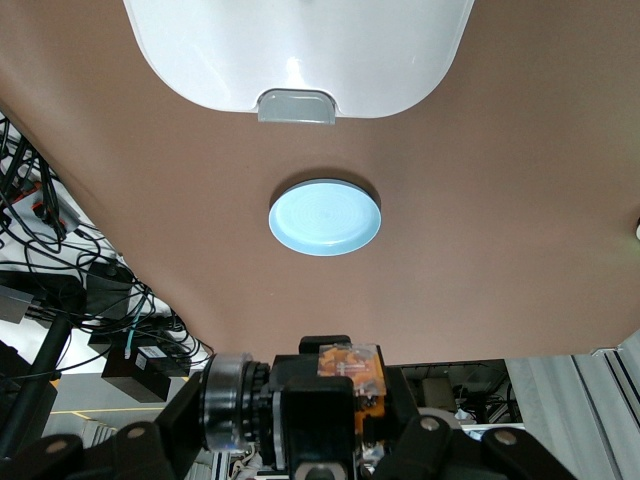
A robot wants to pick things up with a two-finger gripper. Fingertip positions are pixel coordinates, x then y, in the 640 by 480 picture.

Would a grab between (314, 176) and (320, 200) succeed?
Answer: Yes

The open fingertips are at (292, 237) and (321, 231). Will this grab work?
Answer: No

